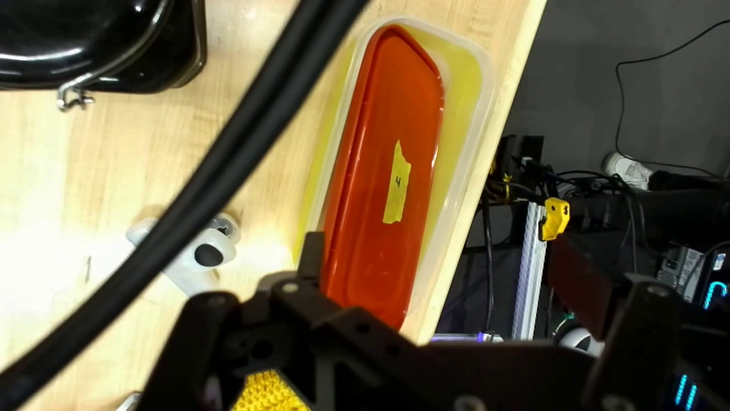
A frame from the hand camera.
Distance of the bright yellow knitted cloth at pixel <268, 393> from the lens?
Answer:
roughly 385mm
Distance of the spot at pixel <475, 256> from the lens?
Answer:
roughly 673mm
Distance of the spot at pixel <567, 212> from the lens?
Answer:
roughly 619mm
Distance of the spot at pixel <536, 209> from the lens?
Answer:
roughly 667mm
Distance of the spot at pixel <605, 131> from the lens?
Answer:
roughly 1712mm
